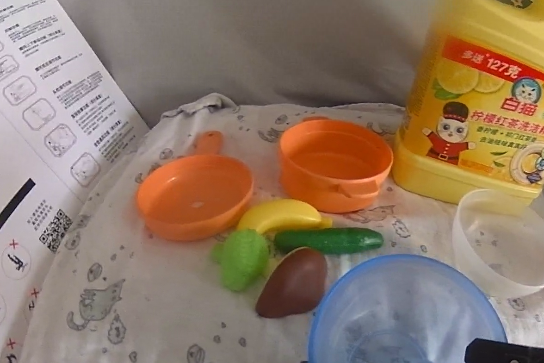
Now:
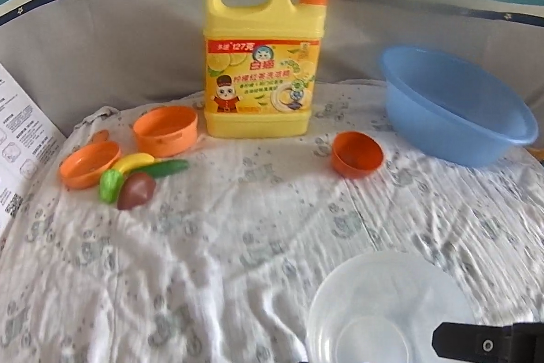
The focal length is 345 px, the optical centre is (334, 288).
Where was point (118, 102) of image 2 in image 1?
[238, 91]
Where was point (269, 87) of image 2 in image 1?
[516, 143]
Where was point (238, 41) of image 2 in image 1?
[499, 57]
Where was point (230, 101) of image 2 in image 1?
[453, 146]
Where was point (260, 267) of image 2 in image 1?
out of view
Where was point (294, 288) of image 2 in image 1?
out of view
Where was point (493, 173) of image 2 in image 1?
out of view
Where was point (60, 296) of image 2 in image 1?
out of view
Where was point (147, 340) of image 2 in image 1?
out of view
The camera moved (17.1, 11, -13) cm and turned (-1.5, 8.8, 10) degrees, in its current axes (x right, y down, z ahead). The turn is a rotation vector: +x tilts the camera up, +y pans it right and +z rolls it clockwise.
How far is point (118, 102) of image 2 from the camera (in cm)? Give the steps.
Same point in image 1: (238, 91)
Lens distortion: too large to triangulate
Depth by eye: about 46.0 cm
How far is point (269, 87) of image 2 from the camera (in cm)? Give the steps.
Same point in image 1: (516, 143)
Lens distortion: too large to triangulate
Depth by eye: about 38.0 cm
